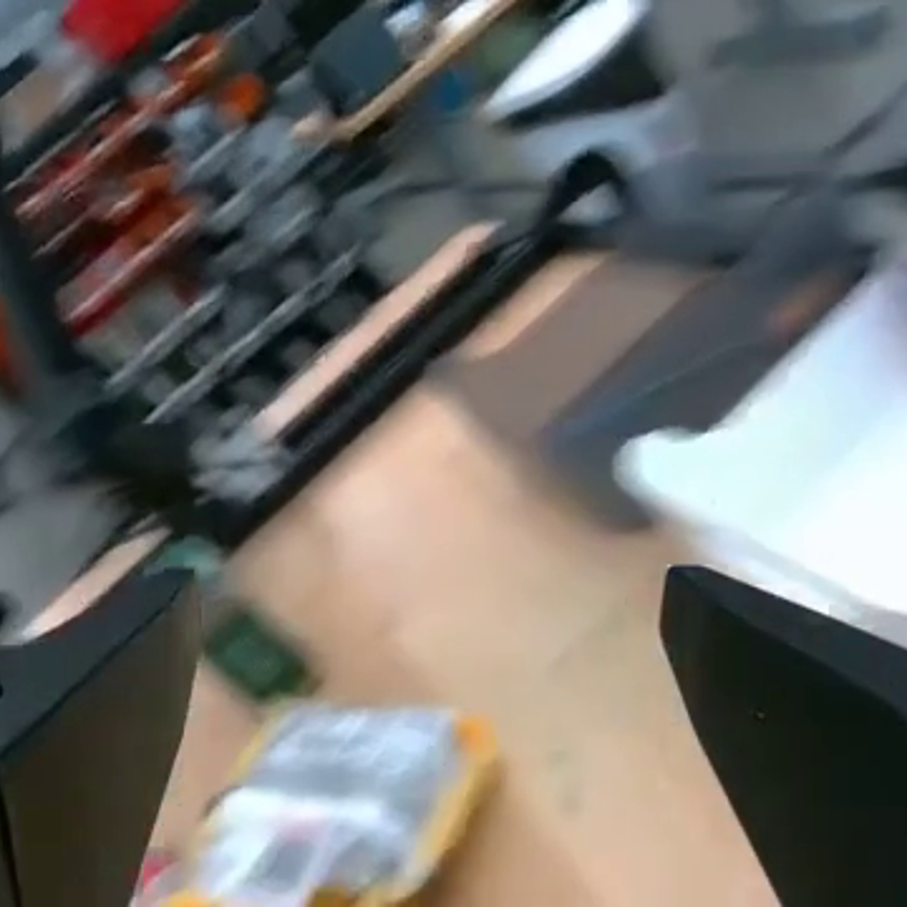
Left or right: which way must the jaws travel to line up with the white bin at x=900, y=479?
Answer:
Right
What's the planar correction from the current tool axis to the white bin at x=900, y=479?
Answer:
Right: 20.7 centimeters, down: 6.4 centimeters
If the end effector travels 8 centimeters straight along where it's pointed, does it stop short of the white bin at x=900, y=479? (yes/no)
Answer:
Yes
